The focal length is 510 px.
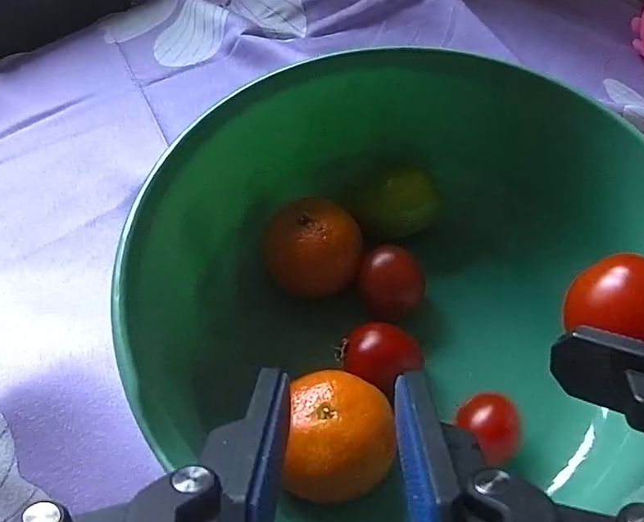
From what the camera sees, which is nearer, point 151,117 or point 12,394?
point 12,394

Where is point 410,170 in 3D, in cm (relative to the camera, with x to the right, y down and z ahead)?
(3.9, -4.0, 21.9)

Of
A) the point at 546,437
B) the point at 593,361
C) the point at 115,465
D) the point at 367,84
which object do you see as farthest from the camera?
the point at 367,84

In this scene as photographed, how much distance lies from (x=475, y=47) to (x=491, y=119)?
0.494 feet

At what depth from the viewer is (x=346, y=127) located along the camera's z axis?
0.698ft

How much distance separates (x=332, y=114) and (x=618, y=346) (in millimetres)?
151

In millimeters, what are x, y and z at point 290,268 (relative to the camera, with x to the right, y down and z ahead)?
(-12, 3, 196)

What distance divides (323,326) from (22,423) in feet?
0.418

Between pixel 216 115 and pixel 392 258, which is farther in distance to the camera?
pixel 392 258

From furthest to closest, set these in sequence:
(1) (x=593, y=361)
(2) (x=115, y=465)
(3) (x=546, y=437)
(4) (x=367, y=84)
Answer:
(4) (x=367, y=84) > (3) (x=546, y=437) > (2) (x=115, y=465) > (1) (x=593, y=361)

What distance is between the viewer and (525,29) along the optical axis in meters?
0.372

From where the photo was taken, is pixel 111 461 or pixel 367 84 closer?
pixel 111 461

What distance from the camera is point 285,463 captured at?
146 millimetres

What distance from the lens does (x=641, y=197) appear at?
173 millimetres

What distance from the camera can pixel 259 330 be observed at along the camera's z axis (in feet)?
0.666

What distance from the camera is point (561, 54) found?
0.355 meters

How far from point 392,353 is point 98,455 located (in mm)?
111

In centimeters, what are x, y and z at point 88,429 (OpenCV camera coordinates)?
(-8.2, 5.8, 15.5)

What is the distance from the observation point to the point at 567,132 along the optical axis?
7.53 inches

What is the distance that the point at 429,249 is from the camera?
0.227 m

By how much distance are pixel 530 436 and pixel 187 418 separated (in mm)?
128

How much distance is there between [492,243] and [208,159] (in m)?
0.134

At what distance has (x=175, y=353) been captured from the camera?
0.516ft
